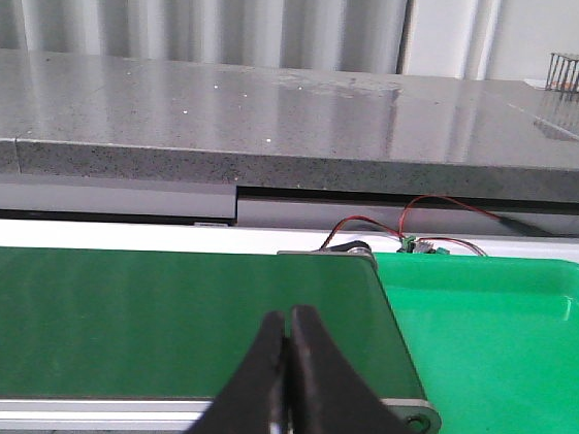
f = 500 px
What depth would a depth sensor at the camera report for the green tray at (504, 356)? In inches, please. About 14.6 inches
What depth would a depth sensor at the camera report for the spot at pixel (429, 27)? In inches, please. About 39.9 inches
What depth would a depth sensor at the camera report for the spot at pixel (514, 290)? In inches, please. About 17.4 inches
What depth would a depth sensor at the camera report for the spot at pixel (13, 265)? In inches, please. About 13.5 inches
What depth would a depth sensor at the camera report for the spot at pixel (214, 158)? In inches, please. About 19.4 inches
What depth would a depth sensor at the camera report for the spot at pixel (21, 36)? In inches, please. About 38.2 inches
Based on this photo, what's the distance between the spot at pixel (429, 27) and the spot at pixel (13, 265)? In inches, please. About 36.1 inches
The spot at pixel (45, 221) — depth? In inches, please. About 20.7 inches
